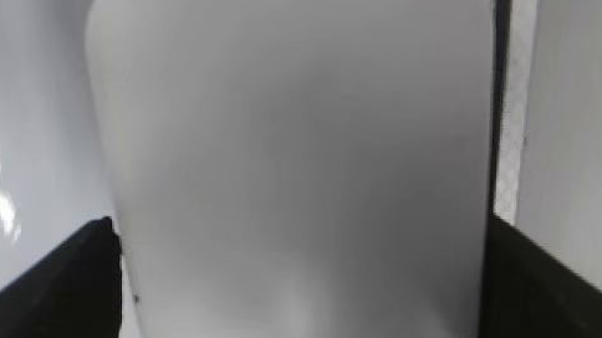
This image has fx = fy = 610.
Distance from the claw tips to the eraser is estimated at 31 millimetres.
